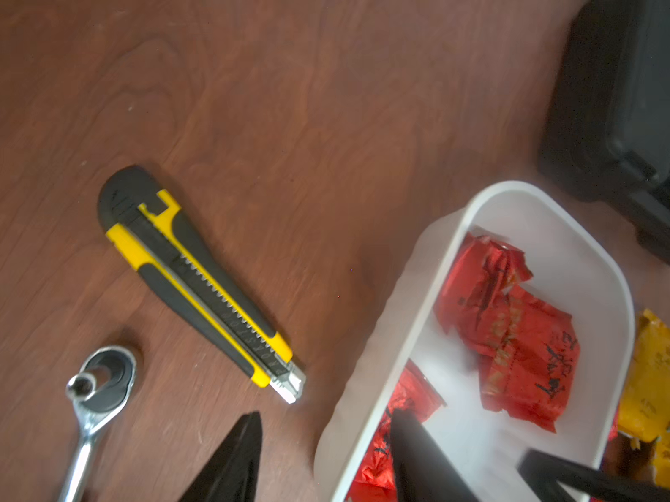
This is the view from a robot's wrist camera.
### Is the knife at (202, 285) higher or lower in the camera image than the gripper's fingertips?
higher

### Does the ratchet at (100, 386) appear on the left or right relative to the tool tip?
left

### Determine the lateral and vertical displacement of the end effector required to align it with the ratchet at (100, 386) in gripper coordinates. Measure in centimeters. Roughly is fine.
12 to the left / 3 down

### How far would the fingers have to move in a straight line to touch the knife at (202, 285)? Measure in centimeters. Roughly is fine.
11

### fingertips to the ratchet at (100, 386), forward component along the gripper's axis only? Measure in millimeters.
40

